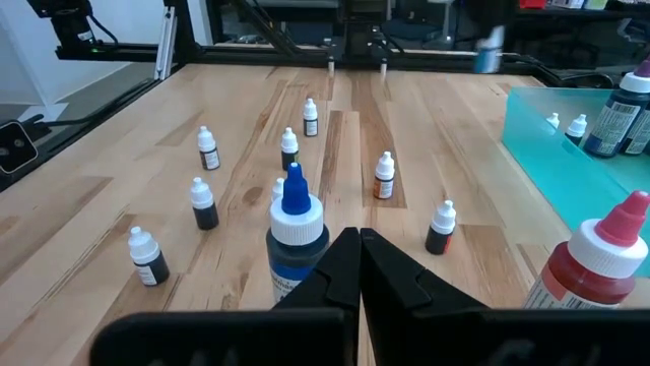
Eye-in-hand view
Suppose a light puff of air blows the blue-capped bottle at (x=299, y=233) slightly toward the camera's left. Do the blue-capped bottle at (x=299, y=233) and the pink bottle at (x=585, y=281) end up closer together or further apart? Further apart
Should an alarm that triggers when the blue bottle at (x=626, y=105) is left of the gripper in the camera view stay silent? Yes
In a vertically flipped version of this photo, is the pink bottle at (x=585, y=281) on the right or left? Right
With two side-by-side cameras at this spot, which would have the smaller pixel offset between views: the small white-capped bottle at (x=384, y=171) or the pink bottle at (x=585, y=281)? The small white-capped bottle
Would a sideways shift to the camera's right take the gripper away from or toward the small white-capped bottle at (x=384, y=171)? Toward
Sweeping your gaze from the left side of the picture, which of the small white-capped bottle at (x=384, y=171) or the blue bottle at (x=626, y=105) would you notice later? The blue bottle
